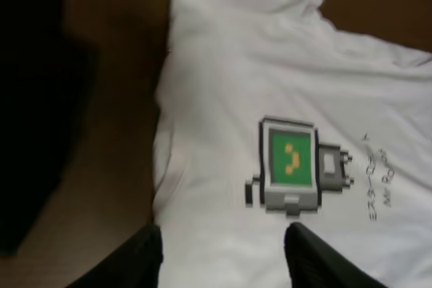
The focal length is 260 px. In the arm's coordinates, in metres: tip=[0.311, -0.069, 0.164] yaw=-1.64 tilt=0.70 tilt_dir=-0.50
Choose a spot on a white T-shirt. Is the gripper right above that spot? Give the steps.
White T-shirt: pixel (230, 96)
Going straight down, the gripper lands at: (163, 205)
Offset right in the picture ≈ 0.070 m
Offset up in the picture ≈ 0.121 m
Picture right, in the arm's axes = (cos(yaw), sin(yaw)) = (cos(-1.64), sin(-1.64)) = (-0.069, -0.998)
Picture up, in the arm's axes = (-sin(yaw), cos(yaw)) = (0.998, -0.069)
Move = offset right × picture right + offset up × picture up = 0.070 × (-0.069, -0.998) + 0.121 × (0.998, -0.069) = (0.116, -0.078) m
Goal = tip + move = (0.311, -0.069) + (0.116, -0.078) = (0.427, -0.147) m
Distance to move = √(0.116² + (-0.078)²) = 0.140 m
Lined up (within 0.02 m)? 0.140 ≥ 0.02, so no
